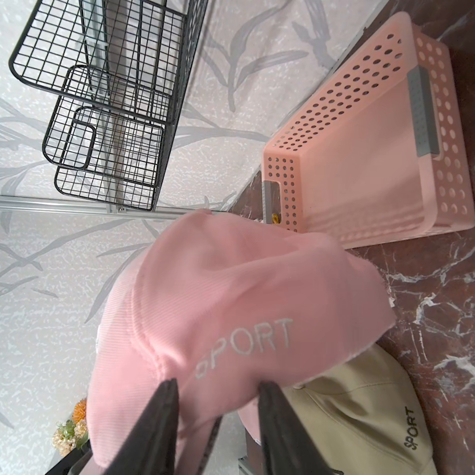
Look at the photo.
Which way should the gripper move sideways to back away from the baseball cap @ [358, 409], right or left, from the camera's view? left
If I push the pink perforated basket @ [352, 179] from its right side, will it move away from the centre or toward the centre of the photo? toward the centre
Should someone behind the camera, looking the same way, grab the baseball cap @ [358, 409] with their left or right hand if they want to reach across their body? left
